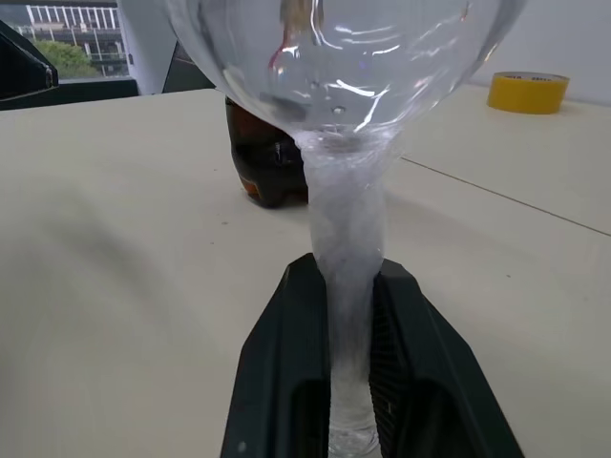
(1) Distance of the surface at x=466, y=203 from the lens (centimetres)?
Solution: It's about 25 cm away.
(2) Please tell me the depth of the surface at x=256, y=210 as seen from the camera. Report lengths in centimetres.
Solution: That's 26 cm.
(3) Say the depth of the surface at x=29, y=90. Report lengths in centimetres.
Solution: Maybe 13 cm.
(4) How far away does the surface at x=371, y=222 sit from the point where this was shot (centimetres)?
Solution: It's roughly 8 cm from the lens.
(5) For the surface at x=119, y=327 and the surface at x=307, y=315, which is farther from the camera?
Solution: The more distant is the surface at x=119, y=327.
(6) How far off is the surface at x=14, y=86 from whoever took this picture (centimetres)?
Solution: The depth is 14 cm.
